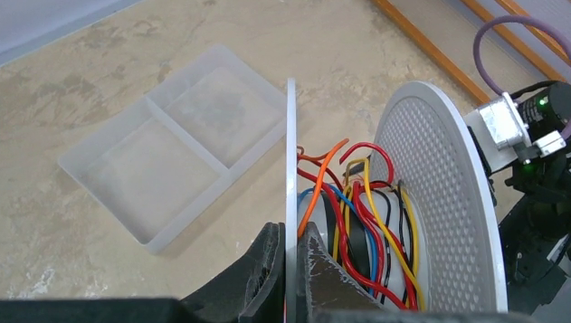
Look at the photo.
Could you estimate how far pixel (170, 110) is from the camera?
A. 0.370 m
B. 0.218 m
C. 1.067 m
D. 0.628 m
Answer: D.
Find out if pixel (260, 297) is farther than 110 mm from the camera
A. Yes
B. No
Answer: B.
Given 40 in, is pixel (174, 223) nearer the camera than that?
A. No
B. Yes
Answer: B.
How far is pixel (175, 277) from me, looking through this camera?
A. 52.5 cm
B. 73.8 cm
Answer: A.
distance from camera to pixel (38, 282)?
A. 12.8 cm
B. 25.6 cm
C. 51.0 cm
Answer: C.
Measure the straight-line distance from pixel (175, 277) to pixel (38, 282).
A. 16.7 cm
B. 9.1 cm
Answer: A.
